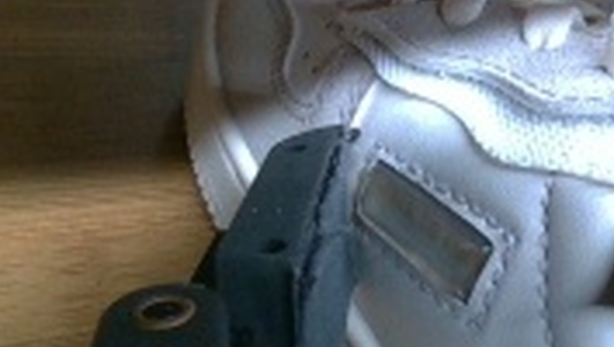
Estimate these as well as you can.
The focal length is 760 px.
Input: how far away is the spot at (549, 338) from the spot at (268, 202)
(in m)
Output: 0.034 m
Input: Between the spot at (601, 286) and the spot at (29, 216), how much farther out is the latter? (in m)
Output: 0.056 m
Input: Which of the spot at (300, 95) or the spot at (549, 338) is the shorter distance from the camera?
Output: The spot at (549, 338)
